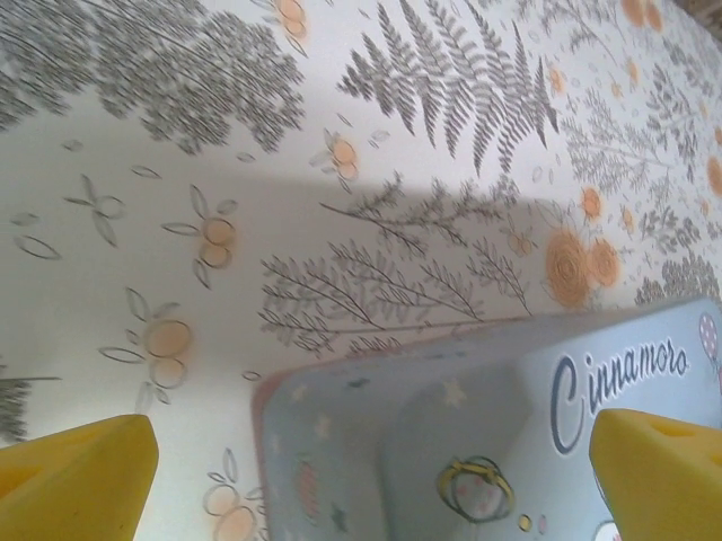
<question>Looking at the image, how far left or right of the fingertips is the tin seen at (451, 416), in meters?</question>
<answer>right: 0.015m</answer>
